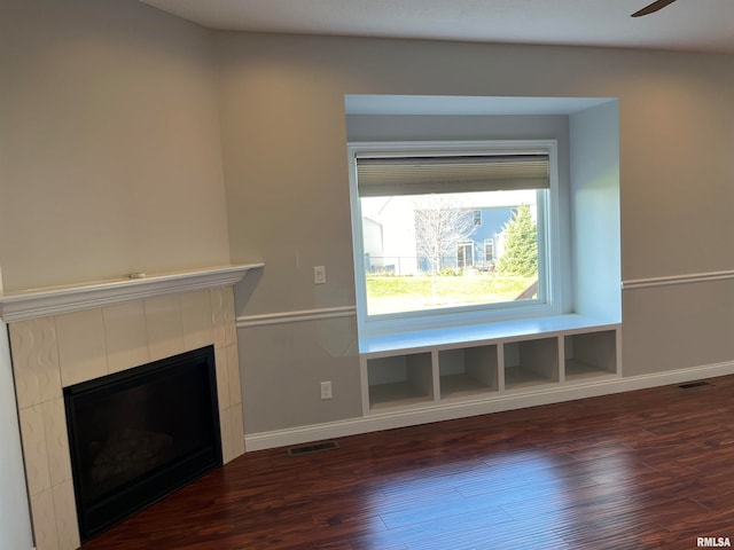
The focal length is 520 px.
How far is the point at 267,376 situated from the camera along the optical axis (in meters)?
3.34

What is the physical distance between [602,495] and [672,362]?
7.05 ft

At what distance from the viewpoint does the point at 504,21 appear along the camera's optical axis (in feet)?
10.4

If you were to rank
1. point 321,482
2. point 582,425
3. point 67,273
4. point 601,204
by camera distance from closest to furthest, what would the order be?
point 67,273 < point 321,482 < point 582,425 < point 601,204

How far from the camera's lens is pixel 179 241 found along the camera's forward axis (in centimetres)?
294

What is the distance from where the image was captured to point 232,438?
3236mm

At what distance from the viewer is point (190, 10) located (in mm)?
2828

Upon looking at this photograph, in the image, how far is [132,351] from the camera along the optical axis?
2.64 m

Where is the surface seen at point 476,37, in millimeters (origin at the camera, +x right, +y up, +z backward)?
(729, 1584, -3439)

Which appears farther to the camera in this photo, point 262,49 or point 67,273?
point 262,49

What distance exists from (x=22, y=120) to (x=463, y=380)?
130 inches

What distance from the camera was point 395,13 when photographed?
296 centimetres

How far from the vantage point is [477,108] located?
3.97 meters

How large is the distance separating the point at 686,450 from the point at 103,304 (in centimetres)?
331

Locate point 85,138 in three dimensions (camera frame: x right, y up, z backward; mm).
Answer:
(-1353, 659, -2484)

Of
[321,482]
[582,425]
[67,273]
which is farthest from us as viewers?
[582,425]

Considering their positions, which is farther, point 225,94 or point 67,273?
point 225,94

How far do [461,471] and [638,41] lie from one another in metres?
3.24

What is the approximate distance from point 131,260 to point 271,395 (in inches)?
48.9

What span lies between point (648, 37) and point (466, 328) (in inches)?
97.1

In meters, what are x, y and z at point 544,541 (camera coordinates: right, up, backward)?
(0.77, -1.15, -2.24)

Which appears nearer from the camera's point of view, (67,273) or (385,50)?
(67,273)

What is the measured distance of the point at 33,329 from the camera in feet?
7.25
